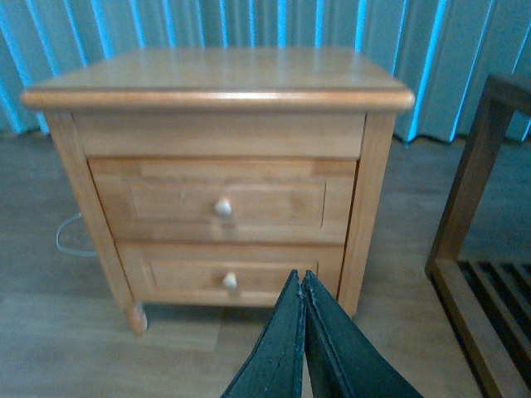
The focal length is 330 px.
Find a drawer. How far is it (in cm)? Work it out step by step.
Location: (185, 274)
Edges: (125, 272), (339, 277)
Span in pixels = sqrt((339 - 125)**2 + (277 - 272)**2) = 214 px
Actual span ~ 36.9 cm
Distance = focal length * actual span / span in pixels = 330 * 36.9 / 214 = 56.9 cm
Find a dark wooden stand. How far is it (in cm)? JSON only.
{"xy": [485, 296], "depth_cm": 71.5}
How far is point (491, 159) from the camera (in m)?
0.641
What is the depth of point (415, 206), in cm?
112.5
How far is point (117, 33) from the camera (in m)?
1.289
